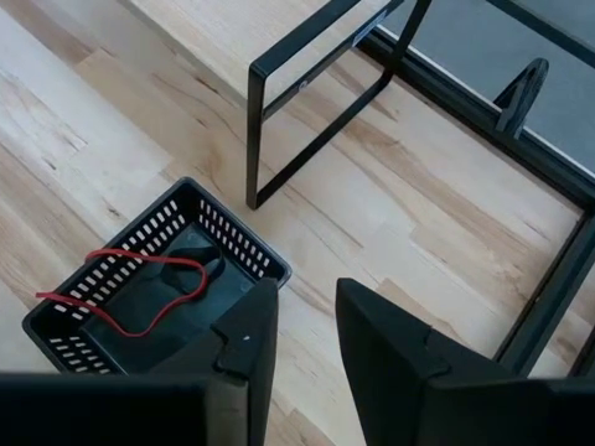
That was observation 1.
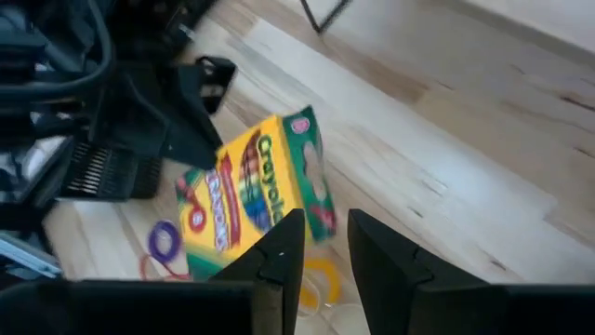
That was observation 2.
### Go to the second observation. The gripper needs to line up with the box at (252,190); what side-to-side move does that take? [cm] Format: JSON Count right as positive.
{"right_cm": -3}

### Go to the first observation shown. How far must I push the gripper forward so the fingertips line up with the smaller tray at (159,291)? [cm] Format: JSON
{"result_cm": 19}

